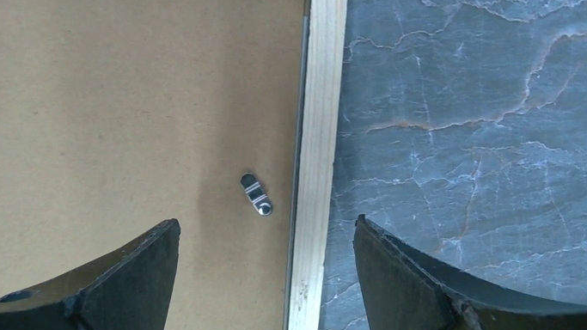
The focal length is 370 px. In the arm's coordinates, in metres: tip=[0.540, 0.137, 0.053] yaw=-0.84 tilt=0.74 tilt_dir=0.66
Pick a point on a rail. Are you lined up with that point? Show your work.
Rail: at (319, 150)
Spot straight below the gripper: (261, 207)
Offset right in the picture: about 0.027 m
Offset up in the picture: about 0.028 m
Picture right, in the arm's axes = (cos(yaw), sin(yaw)) = (cos(-0.84), sin(-0.84)) = (0.667, -0.745)
Picture up, in the arm's axes = (-sin(yaw), cos(yaw)) = (0.745, 0.667)
Move = offset right * picture right + offset up * picture up = 0.027 * (0.667, -0.745) + 0.028 * (0.745, 0.667) = (0.039, -0.001) m
New position = tip + move = (0.540, 0.137) + (0.039, -0.001) = (0.579, 0.136) m
Distance to move = sqrt(0.039^2 + (-0.001)^2) = 0.039 m
Lined up (within 0.02 m)? 0.039 >= 0.02, so no
